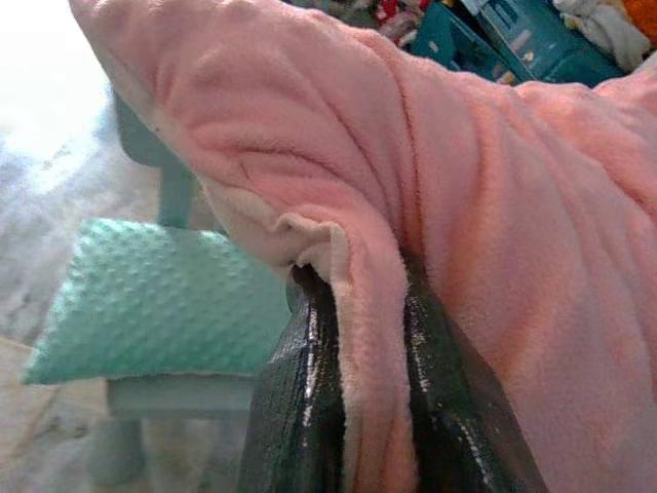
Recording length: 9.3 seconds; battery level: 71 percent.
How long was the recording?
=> The recording was 9.3 seconds long.
Please tell me the depth of the mint cushion located at column 154, row 302 as seen from the camera. (Unit: cm)
=> 48.5 centimetres
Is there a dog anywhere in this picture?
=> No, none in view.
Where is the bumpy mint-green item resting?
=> On the seat of a chair.
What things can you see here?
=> I can see a pink fleecy blanket, black gripper fingers, a mint cushion, a chair, and teal containers with soft items in the background.
